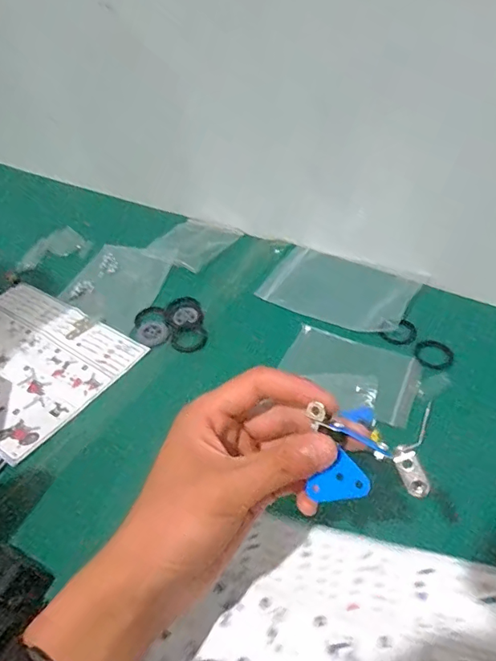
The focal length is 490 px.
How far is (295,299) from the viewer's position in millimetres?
554

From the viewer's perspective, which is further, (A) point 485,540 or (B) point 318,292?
(B) point 318,292

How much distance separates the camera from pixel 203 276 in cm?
59.7

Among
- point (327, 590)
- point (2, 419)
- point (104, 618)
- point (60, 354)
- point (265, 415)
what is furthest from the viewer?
point (60, 354)

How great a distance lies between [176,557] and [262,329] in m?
0.308

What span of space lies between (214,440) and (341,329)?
0.941ft

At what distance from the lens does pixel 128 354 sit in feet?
1.694

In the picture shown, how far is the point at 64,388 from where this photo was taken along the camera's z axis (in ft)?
1.586

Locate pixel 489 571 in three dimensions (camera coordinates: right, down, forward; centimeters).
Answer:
(14.6, 14.6, 29.8)

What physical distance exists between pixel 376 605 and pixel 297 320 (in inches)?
11.19

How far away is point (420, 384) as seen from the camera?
0.460 meters

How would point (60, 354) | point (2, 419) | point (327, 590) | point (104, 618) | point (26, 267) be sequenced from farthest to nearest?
point (26, 267), point (60, 354), point (2, 419), point (327, 590), point (104, 618)

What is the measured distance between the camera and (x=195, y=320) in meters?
0.541

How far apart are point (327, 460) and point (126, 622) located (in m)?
0.124

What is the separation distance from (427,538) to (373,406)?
121mm

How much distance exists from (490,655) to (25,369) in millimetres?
450

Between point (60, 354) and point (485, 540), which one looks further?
point (60, 354)

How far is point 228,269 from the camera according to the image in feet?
1.989

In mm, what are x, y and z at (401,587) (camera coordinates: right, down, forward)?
(97, 162, 312)

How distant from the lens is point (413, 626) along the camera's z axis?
0.979ft

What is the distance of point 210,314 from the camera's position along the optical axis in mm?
546

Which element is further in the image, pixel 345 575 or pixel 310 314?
pixel 310 314

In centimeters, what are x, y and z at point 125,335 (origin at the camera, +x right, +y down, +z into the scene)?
(-13.3, 0.6, 53.6)
